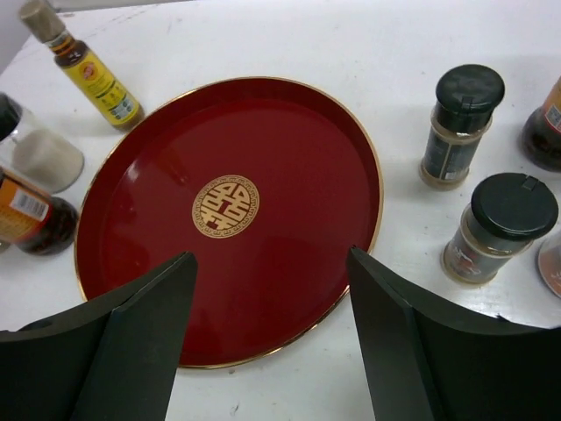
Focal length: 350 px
<question>Quick one: depth of the gold fretwork emblem (centimetres)?</question>
<answer>34.3</answer>
<question>Is the width of the gold fretwork emblem above 10 cm? Write 1 for yes and 0 for no.</question>
<answer>0</answer>
<question>Depth estimate for the red tray, please. Use centimetres.</question>
<answer>35.2</answer>
